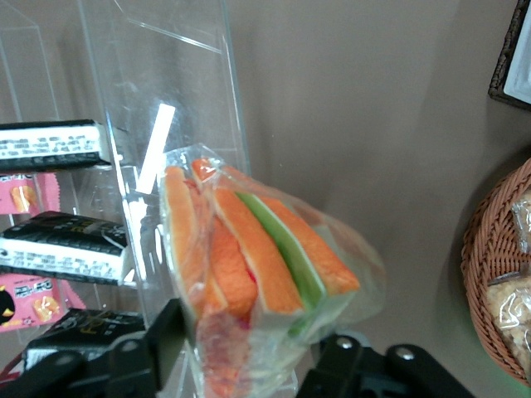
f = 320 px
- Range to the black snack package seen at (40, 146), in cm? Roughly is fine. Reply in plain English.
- The range from the camera to the black snack package seen at (40, 146) is 18 centimeters.
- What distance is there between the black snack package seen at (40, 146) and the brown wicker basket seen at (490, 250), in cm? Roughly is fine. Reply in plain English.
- The black snack package seen at (40, 146) and the brown wicker basket seen at (490, 250) sit about 38 centimeters from each other.
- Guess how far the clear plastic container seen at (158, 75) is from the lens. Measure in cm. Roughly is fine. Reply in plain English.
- The clear plastic container seen at (158, 75) appears at a camera distance of 32 centimeters.
